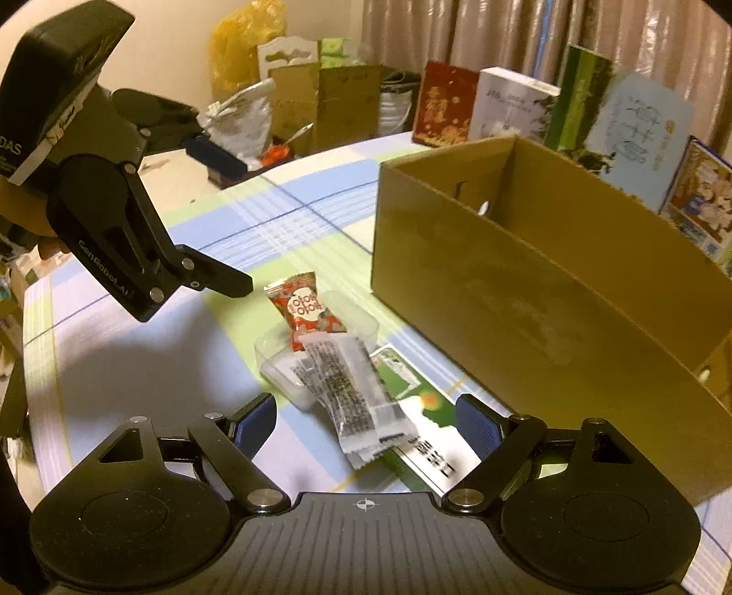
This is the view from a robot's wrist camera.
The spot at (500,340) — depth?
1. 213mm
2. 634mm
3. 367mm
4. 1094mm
1
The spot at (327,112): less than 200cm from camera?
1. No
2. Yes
2
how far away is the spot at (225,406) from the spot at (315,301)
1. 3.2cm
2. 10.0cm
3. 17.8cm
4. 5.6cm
2
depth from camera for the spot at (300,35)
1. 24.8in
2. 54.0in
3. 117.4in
2
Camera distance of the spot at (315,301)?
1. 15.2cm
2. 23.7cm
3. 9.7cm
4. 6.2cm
2
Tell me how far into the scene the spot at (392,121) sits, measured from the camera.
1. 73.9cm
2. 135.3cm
2
